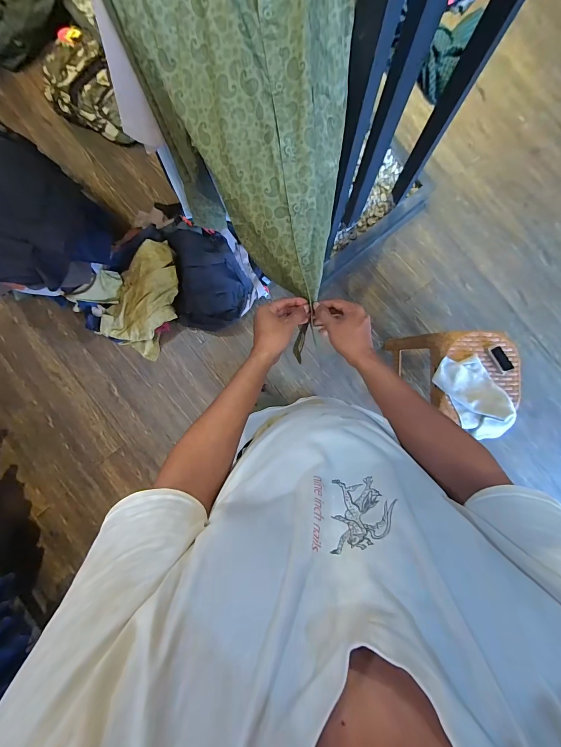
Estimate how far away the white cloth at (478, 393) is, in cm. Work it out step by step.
Endpoints: (442, 358), (503, 434)
True span: about 30.5 cm
Apparent span = sqrt((503 - 442)^2 + (434 - 358)^2) = 97 px
Focal length: about 310 px
Distance from the camera = focal length * true span / apparent span = 310 * 30.5 / 97 = 97.5 cm
